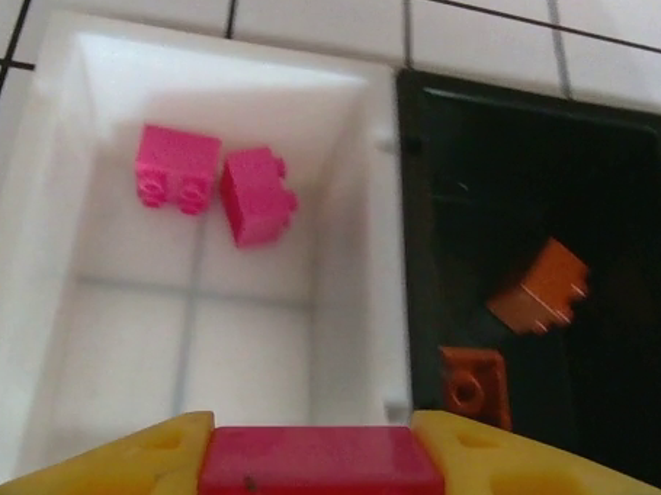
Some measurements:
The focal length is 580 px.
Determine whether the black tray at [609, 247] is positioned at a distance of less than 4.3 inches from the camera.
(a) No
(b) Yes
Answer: a
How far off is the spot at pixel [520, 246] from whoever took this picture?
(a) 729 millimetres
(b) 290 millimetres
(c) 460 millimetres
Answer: b
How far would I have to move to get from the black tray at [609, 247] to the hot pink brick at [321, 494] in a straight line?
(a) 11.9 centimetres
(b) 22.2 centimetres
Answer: b
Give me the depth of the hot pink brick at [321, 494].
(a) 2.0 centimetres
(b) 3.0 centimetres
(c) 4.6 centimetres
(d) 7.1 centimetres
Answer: d
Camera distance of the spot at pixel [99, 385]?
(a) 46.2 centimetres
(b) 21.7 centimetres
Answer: b
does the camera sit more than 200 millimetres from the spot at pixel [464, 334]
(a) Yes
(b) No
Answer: a
